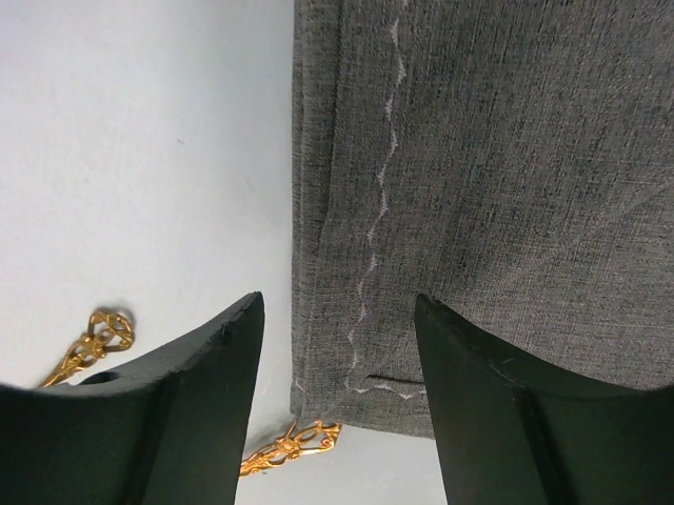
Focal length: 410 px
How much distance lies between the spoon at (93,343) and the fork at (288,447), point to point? 119 millimeters
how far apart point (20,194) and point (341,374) 174 millimeters
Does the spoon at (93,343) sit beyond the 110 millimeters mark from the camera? Yes
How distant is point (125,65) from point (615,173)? 193 millimeters
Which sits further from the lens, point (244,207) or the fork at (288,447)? The fork at (288,447)
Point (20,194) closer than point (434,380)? No
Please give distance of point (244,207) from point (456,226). 90 millimeters
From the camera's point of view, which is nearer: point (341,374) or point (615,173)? Point (615,173)
